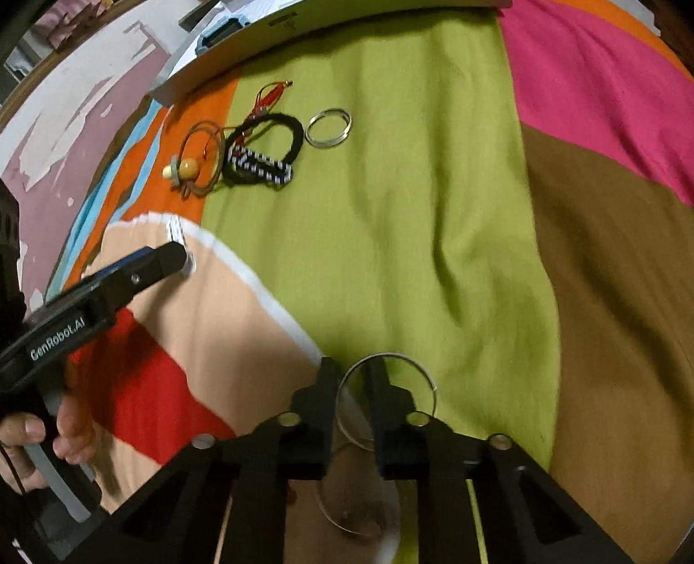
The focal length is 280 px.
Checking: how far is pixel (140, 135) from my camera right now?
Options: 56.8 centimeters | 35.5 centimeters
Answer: 56.8 centimeters
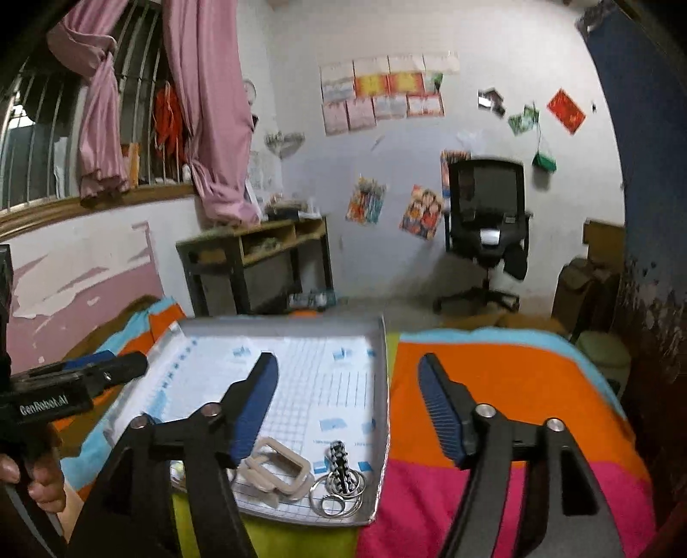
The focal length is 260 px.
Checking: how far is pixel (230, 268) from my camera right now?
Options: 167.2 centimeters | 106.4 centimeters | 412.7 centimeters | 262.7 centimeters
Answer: 106.4 centimeters
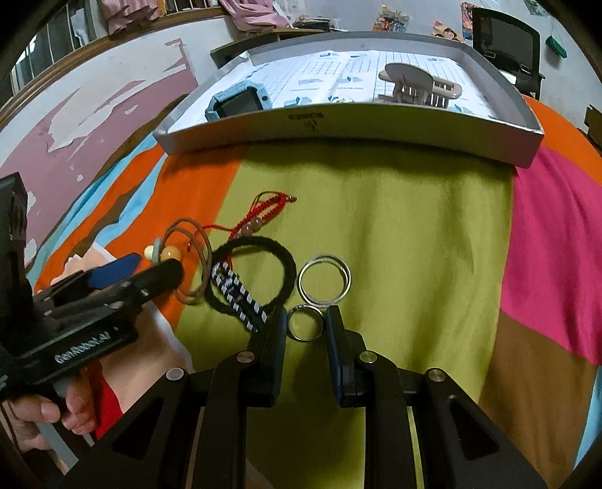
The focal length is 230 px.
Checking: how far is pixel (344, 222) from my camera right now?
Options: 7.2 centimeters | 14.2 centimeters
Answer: 14.2 centimeters
